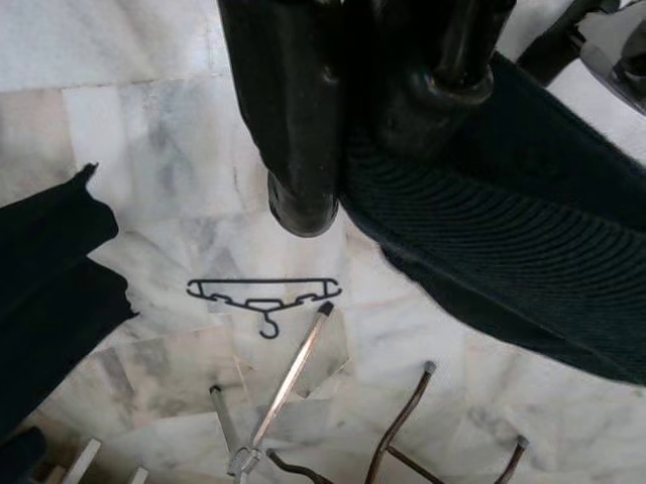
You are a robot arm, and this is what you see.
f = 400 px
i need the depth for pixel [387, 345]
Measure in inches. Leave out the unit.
39.4

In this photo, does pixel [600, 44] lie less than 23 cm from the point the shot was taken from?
No

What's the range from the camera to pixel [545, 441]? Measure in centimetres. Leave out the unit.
115.2

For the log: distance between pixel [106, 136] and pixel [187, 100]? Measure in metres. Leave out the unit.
0.191

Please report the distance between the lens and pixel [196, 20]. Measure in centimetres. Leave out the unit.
67.7

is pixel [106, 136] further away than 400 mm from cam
Yes

